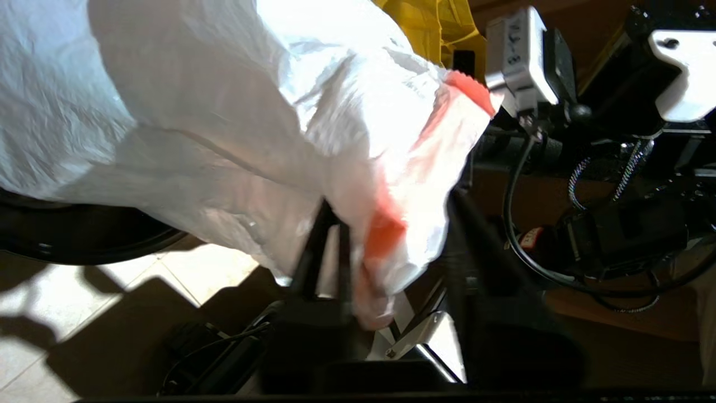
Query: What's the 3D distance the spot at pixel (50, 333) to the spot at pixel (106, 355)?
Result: roughly 8.6cm
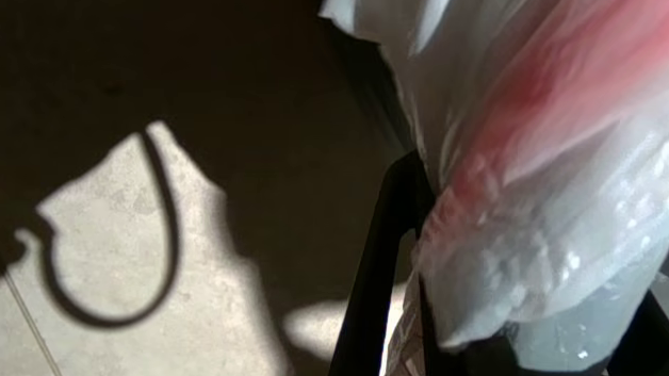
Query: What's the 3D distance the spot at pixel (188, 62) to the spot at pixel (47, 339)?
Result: roughly 15.6cm
